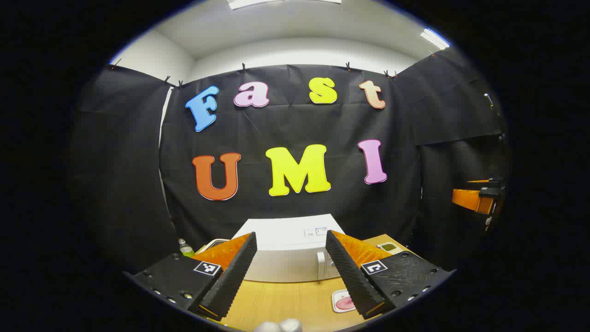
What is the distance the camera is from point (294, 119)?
0.78 metres

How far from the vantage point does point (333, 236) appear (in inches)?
5.13

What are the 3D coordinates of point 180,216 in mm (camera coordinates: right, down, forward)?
(-687, 339, 648)

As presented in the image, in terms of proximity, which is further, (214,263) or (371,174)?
(371,174)

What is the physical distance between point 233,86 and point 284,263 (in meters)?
1.06

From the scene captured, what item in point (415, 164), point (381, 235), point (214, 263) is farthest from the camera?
point (415, 164)

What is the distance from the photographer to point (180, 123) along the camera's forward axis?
0.69 m

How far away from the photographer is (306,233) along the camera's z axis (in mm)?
450

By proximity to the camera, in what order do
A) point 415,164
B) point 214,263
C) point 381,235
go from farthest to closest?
1. point 415,164
2. point 381,235
3. point 214,263

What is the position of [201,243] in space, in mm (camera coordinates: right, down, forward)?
(-579, 536, 663)

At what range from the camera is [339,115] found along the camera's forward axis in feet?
2.59

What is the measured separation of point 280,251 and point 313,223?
7.93 inches

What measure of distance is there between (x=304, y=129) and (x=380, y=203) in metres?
0.66

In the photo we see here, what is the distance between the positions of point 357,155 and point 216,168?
0.78 metres

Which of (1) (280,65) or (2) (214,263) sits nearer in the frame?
(2) (214,263)

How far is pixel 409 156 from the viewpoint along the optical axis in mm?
741

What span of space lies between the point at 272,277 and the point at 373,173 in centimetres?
76.0

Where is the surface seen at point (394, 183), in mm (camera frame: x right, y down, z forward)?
(612, 112, 749)

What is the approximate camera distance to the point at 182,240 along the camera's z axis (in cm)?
41.0

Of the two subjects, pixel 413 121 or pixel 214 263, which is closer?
pixel 214 263

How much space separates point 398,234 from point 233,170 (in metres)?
1.14

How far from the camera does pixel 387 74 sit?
0.80m

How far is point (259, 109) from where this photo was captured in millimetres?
763
